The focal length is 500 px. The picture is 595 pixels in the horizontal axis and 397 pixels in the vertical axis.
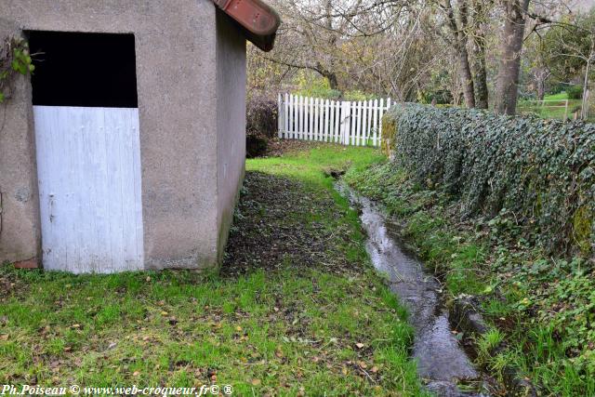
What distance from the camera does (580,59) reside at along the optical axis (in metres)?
20.1

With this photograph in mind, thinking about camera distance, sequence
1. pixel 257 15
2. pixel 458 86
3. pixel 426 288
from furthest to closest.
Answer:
1. pixel 458 86
2. pixel 426 288
3. pixel 257 15

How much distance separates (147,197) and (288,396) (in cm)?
295

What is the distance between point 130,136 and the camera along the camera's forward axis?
5.57 meters

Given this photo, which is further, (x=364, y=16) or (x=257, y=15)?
(x=364, y=16)

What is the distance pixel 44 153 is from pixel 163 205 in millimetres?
1438

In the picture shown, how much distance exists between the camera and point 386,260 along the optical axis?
24.6 feet

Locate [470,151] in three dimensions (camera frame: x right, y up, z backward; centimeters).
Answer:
(277, 76, -792)

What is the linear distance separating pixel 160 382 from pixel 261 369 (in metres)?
0.80

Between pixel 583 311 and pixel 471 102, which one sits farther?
pixel 471 102

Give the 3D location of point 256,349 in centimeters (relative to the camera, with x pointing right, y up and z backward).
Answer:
(-36, -131, -432)

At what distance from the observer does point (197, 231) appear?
18.8ft

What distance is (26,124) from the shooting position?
5.37 meters

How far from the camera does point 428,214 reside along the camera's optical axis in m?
8.84

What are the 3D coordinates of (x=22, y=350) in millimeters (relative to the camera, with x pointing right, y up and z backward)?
(-2267, -1250, -4094)

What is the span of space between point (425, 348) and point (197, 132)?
10.9 feet

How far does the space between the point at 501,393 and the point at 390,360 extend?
3.10 feet

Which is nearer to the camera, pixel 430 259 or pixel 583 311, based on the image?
pixel 583 311

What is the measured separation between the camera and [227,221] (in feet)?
23.0

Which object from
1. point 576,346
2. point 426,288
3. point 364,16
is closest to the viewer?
point 576,346

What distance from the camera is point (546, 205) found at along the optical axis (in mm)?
5848

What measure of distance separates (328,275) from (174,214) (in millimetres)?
2031

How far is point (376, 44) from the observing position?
47.9 ft
